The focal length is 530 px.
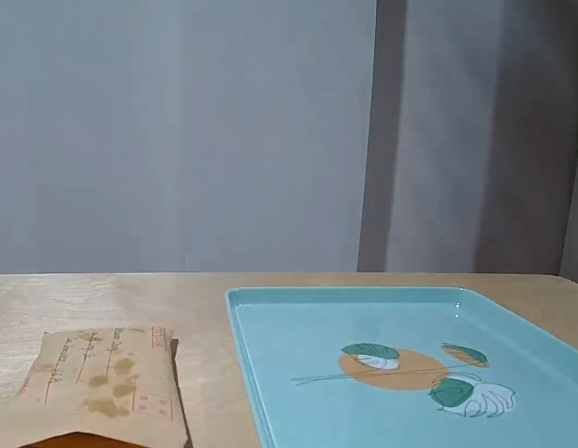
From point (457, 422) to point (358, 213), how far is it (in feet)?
4.260

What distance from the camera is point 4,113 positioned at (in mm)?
1506

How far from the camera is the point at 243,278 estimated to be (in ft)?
1.890

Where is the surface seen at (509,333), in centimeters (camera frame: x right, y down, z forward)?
(17.8, 8.3, 42.5)

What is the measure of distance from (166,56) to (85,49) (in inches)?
9.25

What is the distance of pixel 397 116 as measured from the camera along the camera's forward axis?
69.22 inches

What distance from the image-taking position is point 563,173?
1.898m

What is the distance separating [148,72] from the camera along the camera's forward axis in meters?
1.566

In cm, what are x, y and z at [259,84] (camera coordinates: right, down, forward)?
(-7.4, -37.5, 146.9)

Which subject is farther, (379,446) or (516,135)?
(516,135)

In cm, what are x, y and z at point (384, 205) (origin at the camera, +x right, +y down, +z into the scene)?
(31.5, -6.7, 178.9)

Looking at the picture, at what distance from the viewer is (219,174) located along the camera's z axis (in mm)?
1486

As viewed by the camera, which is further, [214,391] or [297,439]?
[214,391]

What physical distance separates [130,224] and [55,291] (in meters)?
1.148

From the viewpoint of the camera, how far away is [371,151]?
69.17 inches

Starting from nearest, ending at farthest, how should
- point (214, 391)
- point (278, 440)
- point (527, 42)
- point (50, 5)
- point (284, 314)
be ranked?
1. point (278, 440)
2. point (214, 391)
3. point (284, 314)
4. point (50, 5)
5. point (527, 42)

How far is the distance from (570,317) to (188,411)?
0.389 m

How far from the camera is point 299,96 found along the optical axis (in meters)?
1.493

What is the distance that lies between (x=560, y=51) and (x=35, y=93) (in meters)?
1.681

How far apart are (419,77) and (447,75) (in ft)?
0.304

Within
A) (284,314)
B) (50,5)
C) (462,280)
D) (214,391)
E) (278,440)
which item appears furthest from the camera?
(50,5)

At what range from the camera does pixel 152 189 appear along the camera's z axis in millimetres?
1609
